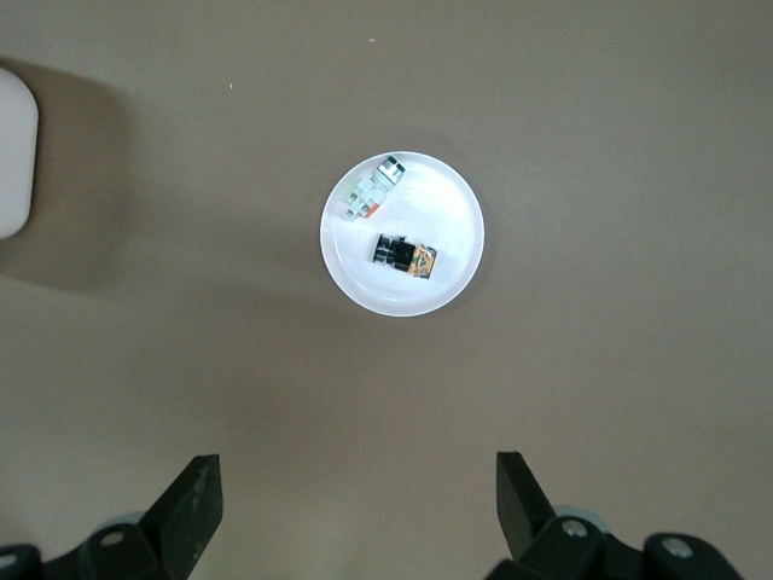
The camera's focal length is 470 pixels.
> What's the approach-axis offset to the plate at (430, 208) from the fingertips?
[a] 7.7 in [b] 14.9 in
b
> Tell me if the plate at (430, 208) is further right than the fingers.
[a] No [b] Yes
b
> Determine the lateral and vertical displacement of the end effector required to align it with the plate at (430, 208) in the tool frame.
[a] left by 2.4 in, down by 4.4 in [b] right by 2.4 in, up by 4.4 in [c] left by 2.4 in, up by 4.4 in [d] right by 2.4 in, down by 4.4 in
b
